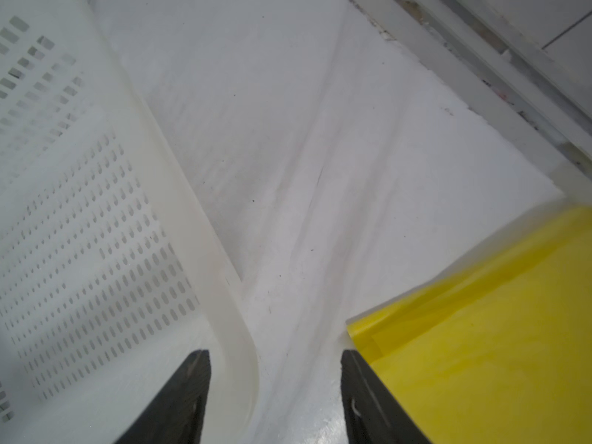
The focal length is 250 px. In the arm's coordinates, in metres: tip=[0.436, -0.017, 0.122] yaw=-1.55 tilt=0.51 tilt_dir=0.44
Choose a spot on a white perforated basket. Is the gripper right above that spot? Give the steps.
White perforated basket: pixel (85, 281)
Spot straight below the gripper: (307, 291)
Gap right in the image: about -0.212 m
Gap up in the image: about -0.004 m
Image right, in the arm's axes = (cos(yaw), sin(yaw)) = (cos(-1.55), sin(-1.55)) = (0.021, -1.000)
Image up, in the arm's axes = (-sin(yaw), cos(yaw)) = (1.000, 0.021)
Move = gap right * image right + gap up * image up = -0.212 * (0.021, -1.000) + (-0.004) * (1.000, 0.021) = (-0.008, 0.212) m
Target = tip + move = (0.436, -0.017) + (-0.008, 0.212) = (0.428, 0.195) m
Length of the move = sqrt((-0.008)^2 + 0.212^2) = 0.212 m
Lined up (within 0.02 m)? 0.212 >= 0.02, so no
